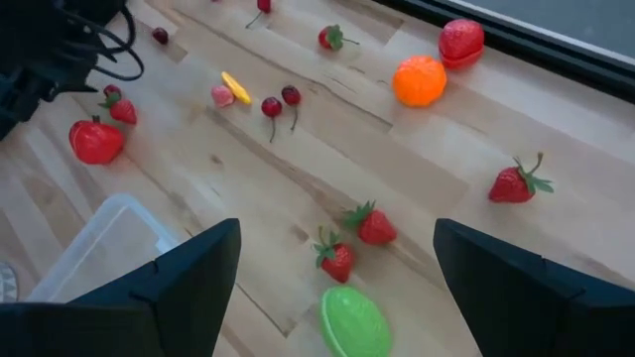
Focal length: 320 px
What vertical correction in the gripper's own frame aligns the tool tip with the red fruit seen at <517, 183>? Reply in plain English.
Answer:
It's 0.043 meters down.
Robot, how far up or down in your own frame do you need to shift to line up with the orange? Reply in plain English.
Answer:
Approximately 0.035 meters up.
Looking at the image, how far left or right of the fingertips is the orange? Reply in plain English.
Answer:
Roughly 0.090 meters right for the orange.
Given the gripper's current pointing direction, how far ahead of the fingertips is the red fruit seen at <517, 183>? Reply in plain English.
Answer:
0.152 meters ahead.
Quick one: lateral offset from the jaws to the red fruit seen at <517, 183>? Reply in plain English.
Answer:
0.156 meters right or so.
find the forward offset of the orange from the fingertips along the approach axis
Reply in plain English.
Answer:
Approx. 0.230 meters.
